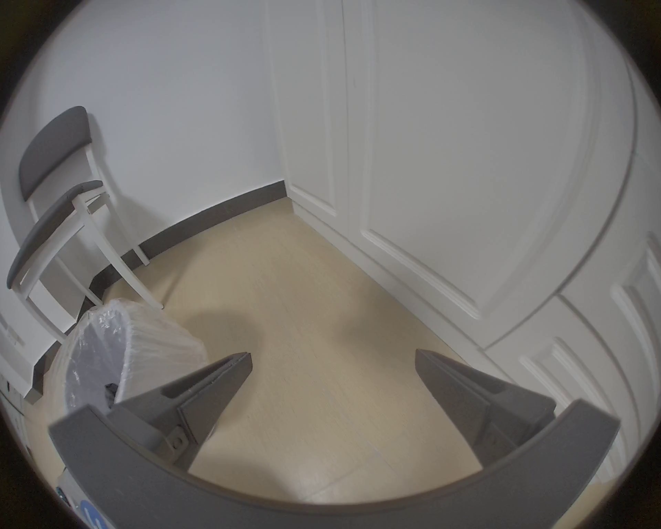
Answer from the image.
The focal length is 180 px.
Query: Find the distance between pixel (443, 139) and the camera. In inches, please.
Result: ~6.7 inches.
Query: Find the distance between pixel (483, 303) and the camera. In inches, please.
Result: ~8.6 inches.
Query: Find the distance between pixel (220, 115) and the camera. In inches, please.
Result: ~20.2 inches.
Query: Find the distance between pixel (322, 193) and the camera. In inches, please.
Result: ~18.7 inches.
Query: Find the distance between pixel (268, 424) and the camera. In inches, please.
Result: ~9.9 inches.
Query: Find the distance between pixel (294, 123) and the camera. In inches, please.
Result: ~16.3 inches.
